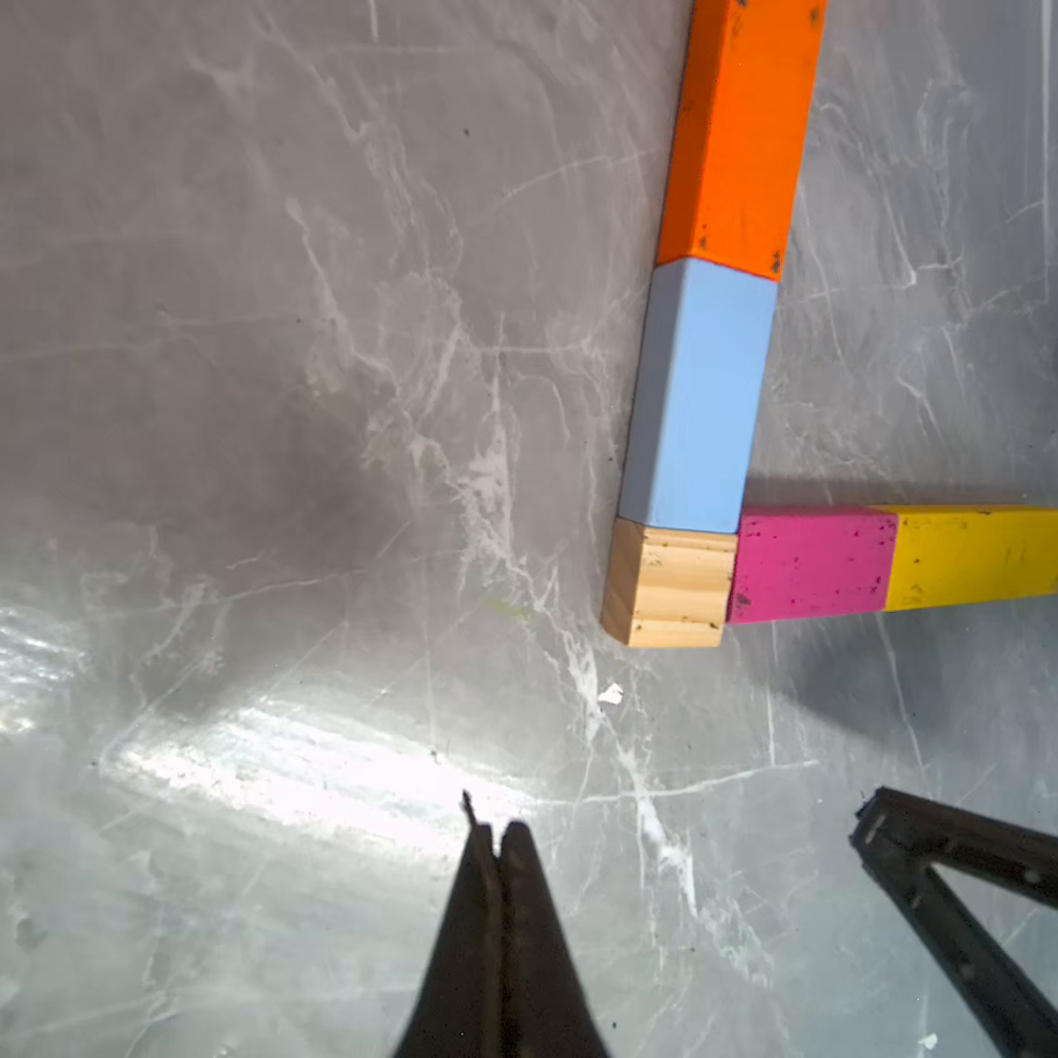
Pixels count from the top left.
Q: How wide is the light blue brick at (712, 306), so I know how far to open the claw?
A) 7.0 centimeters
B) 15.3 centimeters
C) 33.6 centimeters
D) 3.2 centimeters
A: D
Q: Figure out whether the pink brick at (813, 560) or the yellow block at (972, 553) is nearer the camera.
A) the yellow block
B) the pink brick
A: B
